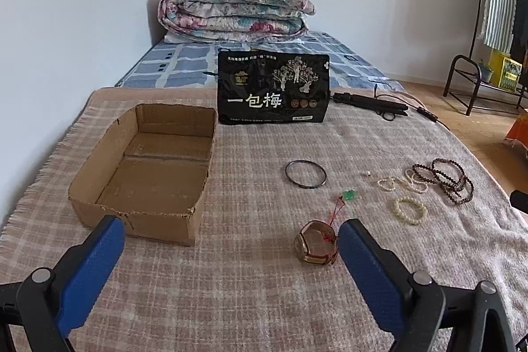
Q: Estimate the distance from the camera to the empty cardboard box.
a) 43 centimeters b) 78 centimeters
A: a
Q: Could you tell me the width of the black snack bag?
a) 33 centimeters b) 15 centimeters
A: b
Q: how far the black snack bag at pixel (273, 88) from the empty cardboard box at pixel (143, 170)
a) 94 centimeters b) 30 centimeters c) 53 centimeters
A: b
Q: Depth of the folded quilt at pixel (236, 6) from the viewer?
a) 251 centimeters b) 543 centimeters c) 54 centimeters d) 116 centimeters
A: d
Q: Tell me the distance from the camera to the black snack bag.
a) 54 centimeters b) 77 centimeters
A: a
